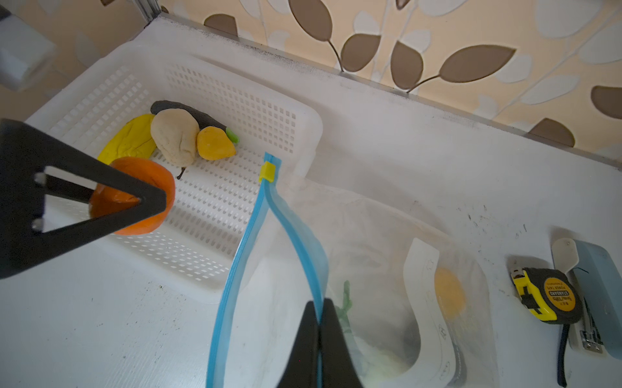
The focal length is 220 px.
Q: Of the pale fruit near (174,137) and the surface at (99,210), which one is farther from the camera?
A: Farther: the pale fruit near (174,137)
